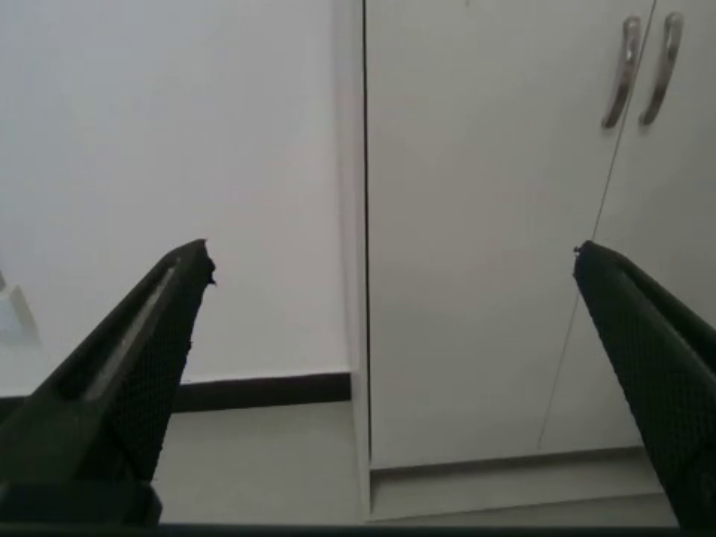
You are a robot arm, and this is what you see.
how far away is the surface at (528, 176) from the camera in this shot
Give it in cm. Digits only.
41.6

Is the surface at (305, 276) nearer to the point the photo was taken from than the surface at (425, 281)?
No

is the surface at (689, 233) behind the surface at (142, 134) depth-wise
No

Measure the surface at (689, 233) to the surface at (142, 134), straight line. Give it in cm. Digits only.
60.8

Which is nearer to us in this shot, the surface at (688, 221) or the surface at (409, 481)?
surface at (688, 221)

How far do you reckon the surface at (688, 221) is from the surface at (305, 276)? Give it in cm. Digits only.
46.5

